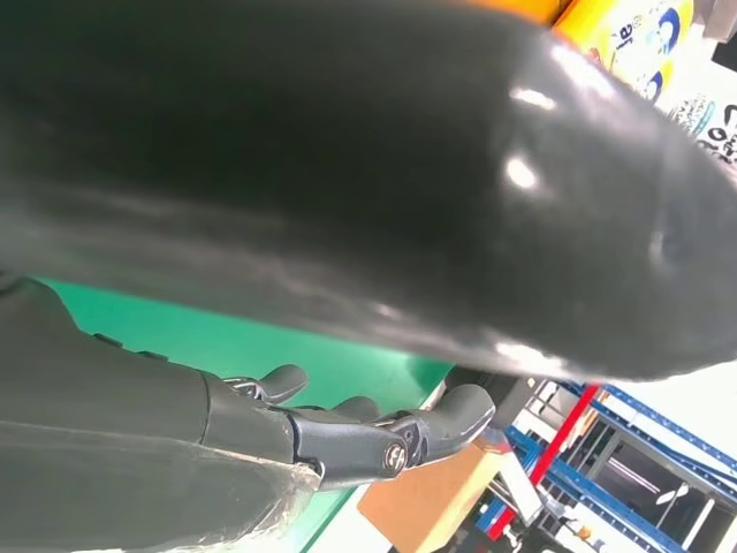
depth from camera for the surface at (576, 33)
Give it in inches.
18 in.

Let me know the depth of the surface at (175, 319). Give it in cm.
32 cm.

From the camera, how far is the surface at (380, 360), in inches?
23 in.

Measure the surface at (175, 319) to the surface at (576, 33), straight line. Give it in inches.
17 in.

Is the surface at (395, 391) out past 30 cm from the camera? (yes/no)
Yes.

